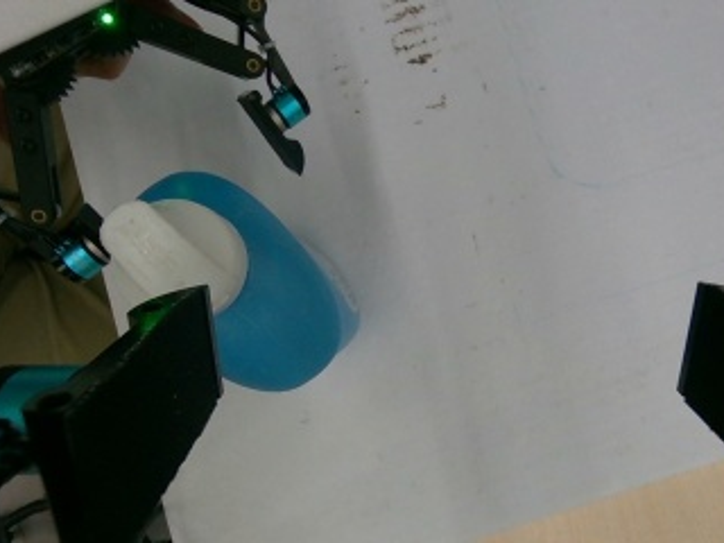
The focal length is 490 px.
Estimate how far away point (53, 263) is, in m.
0.20
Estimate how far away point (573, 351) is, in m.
0.32
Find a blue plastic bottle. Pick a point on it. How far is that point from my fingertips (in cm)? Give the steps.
Where the fingertips would meet: pixel (433, 299), depth ≈ 11.2 cm
Blue plastic bottle: pixel (288, 322), depth ≈ 15.4 cm
Ahead = object depth - fingertip depth = 15.4 - 11.2 = 4.2 cm
Right of the fingertips ≈ -4.2 cm
Down from the fingertips ≈ 1.0 cm
Total distance = √(ahead² + right² + down²) = √(4.2² + (-4.2)² + 1.0²) = 6.0 cm
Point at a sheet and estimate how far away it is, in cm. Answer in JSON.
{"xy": [573, 152], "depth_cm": 32.9}
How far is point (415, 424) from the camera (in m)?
0.31
